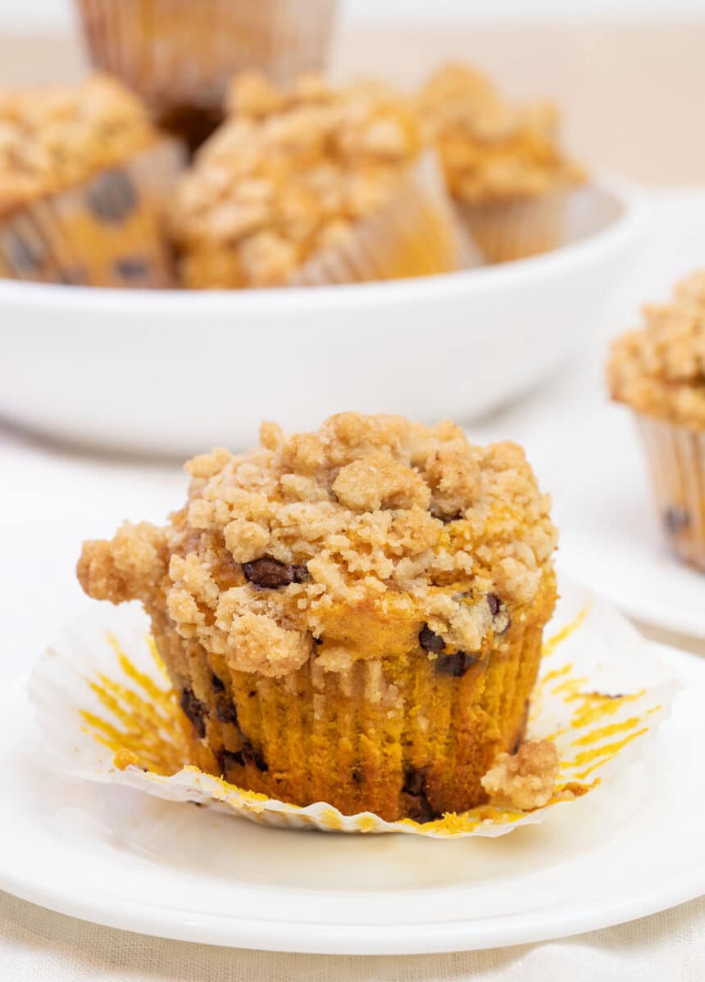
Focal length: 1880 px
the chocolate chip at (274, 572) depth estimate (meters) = 0.331
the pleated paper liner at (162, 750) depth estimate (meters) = 0.367
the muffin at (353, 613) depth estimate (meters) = 0.325
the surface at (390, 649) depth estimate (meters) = 0.330
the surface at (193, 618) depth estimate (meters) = 0.332
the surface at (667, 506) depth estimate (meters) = 0.479
